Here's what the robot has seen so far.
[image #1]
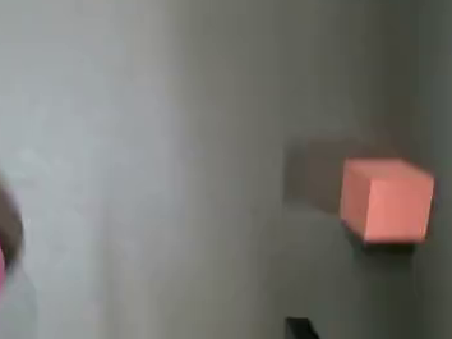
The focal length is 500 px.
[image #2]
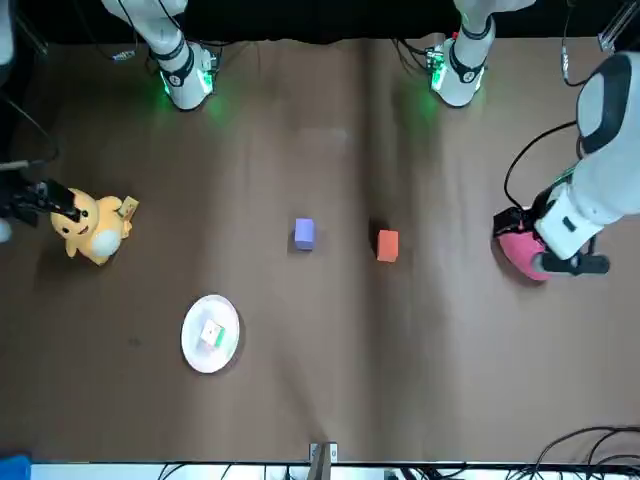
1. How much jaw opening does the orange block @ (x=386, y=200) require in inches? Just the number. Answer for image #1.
3.4
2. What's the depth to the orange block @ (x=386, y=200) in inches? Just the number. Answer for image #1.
18.0
